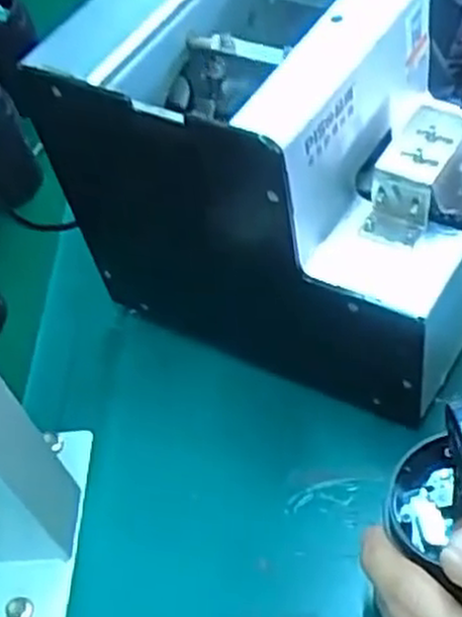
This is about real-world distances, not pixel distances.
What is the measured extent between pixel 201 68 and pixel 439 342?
0.167 m

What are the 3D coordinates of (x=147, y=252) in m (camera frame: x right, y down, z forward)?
(-0.039, -0.025, 0.385)

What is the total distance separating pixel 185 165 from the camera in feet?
1.058

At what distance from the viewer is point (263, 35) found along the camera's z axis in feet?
1.329

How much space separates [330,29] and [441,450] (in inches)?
6.52

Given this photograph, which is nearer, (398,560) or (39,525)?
(398,560)

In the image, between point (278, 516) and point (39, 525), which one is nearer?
point (39, 525)

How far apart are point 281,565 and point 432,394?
0.119m

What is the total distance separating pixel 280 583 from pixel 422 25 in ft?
0.883

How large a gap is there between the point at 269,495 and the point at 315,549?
3.7cm

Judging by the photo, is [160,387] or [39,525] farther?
[160,387]

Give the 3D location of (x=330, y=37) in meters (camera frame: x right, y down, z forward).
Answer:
(0.039, -0.102, 0.323)

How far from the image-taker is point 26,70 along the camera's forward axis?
33.6cm

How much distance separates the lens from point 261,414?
40.1 centimetres

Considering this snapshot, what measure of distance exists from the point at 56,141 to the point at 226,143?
9.5 centimetres

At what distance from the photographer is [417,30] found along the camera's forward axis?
35.1 cm

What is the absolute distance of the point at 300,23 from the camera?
39.3cm

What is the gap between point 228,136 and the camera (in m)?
0.295

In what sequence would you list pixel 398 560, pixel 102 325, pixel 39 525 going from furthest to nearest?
pixel 102 325, pixel 39 525, pixel 398 560

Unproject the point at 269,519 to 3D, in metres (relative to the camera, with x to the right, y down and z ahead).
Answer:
(0.020, 0.109, 0.403)

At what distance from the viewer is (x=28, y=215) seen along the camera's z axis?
0.528m

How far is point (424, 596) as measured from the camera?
23.8cm

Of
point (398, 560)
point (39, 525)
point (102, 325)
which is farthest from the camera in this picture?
point (102, 325)
